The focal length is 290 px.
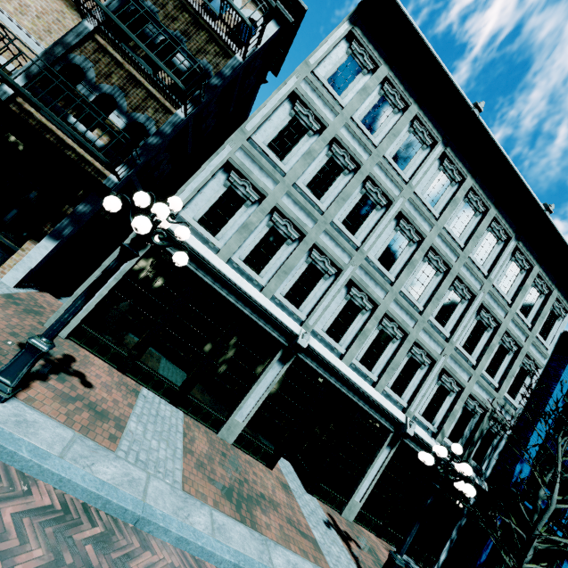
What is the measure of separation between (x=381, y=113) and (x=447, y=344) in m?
8.39

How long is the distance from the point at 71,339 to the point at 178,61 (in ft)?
26.9

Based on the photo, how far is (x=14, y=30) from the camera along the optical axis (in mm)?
7082

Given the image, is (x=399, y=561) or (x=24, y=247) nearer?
(x=399, y=561)

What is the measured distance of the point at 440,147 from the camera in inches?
400

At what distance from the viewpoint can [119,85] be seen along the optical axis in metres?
7.86

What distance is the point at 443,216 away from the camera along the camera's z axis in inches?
403

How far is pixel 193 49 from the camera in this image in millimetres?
8464

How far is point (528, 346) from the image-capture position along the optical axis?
11.8m

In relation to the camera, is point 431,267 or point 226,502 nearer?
point 226,502

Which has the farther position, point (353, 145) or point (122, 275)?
point (353, 145)

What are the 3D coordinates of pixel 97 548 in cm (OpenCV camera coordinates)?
(-207, 294, 318)

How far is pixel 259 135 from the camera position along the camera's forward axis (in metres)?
8.22

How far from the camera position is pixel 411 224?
9891 millimetres

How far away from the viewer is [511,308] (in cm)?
1145

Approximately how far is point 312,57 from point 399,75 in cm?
322

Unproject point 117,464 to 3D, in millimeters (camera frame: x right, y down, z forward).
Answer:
(-2501, 2699, 4284)

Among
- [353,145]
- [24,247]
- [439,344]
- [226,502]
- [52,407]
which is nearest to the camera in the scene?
[52,407]

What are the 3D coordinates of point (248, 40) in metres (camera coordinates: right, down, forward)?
(-1.00, -6.87, 8.02)

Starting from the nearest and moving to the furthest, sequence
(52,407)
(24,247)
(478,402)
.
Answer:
(52,407)
(24,247)
(478,402)

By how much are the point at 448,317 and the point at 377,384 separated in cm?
385

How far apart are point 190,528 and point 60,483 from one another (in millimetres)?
1891

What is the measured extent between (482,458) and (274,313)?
35.1ft
